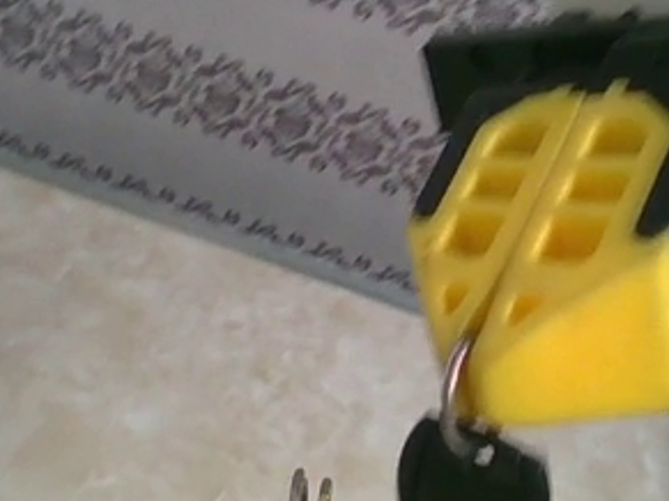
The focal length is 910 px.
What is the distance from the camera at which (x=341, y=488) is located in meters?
0.530

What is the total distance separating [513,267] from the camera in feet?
0.509

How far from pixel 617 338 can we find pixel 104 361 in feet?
1.502

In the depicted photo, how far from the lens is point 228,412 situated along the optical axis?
554mm

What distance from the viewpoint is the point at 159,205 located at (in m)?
0.761

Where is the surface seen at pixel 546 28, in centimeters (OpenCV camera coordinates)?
(4.6, -4.9, 20.2)

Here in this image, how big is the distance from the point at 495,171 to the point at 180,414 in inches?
15.96

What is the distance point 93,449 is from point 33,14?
387mm

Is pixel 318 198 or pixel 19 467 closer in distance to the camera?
pixel 19 467

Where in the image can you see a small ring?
(454,384)

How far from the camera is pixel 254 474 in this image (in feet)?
1.708

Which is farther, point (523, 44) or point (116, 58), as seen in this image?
point (116, 58)

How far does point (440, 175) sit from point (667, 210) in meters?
0.047

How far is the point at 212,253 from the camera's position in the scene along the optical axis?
0.676 m

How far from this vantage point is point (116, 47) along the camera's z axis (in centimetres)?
71.9

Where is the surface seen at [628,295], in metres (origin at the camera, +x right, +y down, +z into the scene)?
(0.046, 0.007, 0.145)

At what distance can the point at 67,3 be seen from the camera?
0.708 meters

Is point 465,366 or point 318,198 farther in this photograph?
point 318,198

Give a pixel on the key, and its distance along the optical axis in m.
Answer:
(474, 499), 0.160 m
